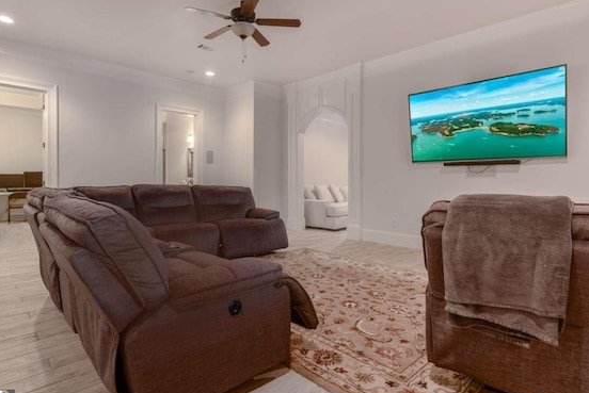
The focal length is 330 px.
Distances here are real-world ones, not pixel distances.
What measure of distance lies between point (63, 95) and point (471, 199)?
5.64 metres

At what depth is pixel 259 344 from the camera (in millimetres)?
1535

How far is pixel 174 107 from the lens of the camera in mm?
6029

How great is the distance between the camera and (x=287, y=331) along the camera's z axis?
5.48ft

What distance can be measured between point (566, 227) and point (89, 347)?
2065mm

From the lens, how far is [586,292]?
1.19m

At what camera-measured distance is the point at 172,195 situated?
13.5 feet

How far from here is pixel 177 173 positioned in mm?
7334

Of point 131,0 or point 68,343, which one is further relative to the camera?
point 131,0

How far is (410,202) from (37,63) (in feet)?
18.7

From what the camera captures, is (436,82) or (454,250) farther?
(436,82)

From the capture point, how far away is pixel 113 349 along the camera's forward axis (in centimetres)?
123

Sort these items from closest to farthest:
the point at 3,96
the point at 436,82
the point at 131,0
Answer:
the point at 131,0 < the point at 436,82 < the point at 3,96

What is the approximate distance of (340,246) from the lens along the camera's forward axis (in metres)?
4.80

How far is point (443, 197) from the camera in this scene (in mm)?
4418

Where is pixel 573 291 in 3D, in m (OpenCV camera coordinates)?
(0.99, 0.34, 1.20)

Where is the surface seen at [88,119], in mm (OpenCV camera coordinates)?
(-3246, -1212, 5064)

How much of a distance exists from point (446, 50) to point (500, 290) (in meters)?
4.02

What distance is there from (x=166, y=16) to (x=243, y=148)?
9.77 feet

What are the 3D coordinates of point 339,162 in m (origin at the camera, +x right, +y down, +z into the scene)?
(1.18, -0.90, 8.58)

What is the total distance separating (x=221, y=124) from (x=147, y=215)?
3.36m

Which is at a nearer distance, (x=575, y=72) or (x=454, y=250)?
(x=454, y=250)

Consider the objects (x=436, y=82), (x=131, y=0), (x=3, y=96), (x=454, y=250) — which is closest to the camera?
(x=454, y=250)
